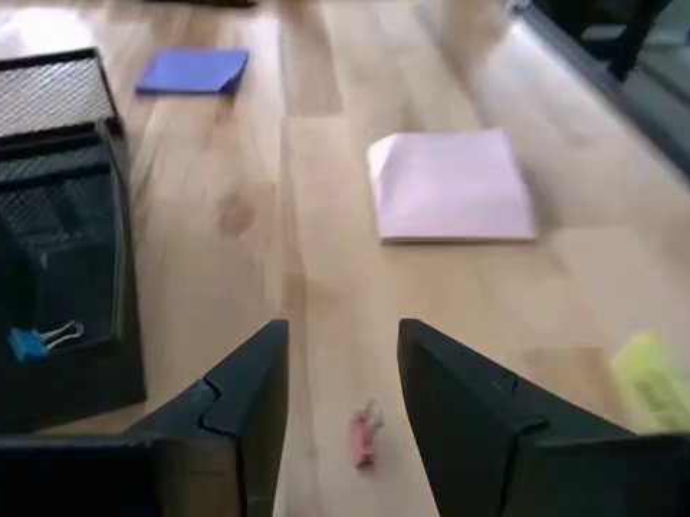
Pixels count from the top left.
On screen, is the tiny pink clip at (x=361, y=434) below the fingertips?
yes
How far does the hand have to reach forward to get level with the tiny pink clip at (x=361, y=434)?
1.4 in
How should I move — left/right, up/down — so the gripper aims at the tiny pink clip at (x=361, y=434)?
0.3 in right and 2.2 in down
